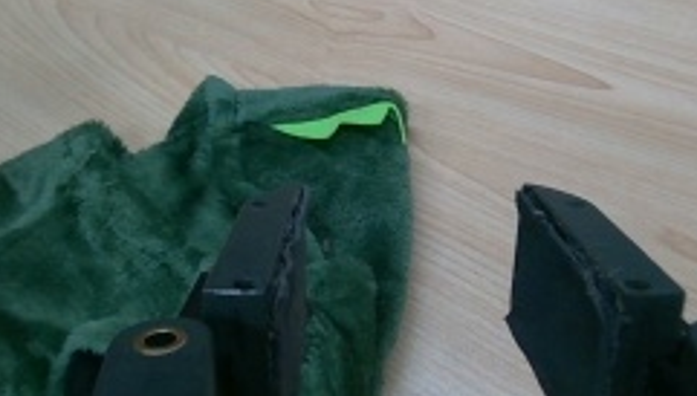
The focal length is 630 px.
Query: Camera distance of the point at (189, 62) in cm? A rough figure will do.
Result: From where the picture was taken, the point at (189, 62) is about 27 centimeters away.
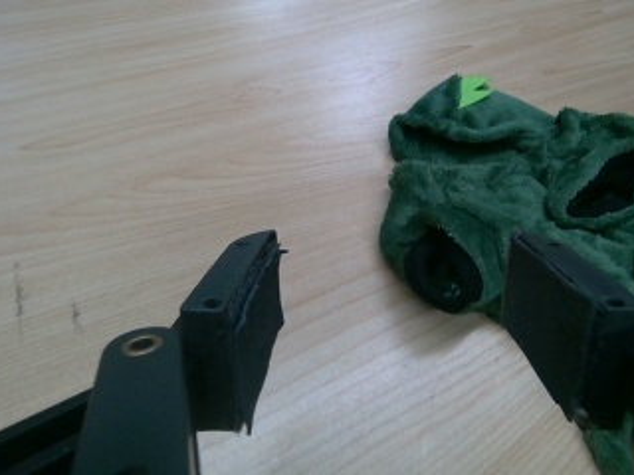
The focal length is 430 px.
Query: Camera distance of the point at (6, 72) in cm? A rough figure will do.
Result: From where the picture was taken, the point at (6, 72) is about 30 centimeters away.
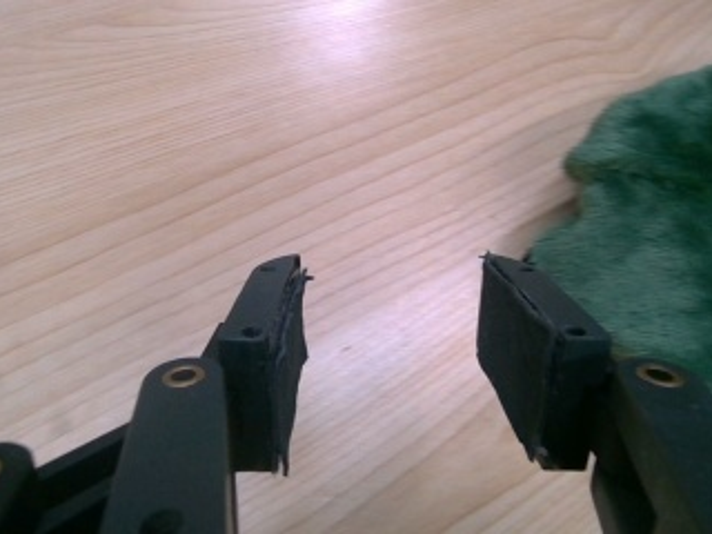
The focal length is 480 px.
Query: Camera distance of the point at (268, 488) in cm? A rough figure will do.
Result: From where the picture was taken, the point at (268, 488) is about 14 centimeters away.
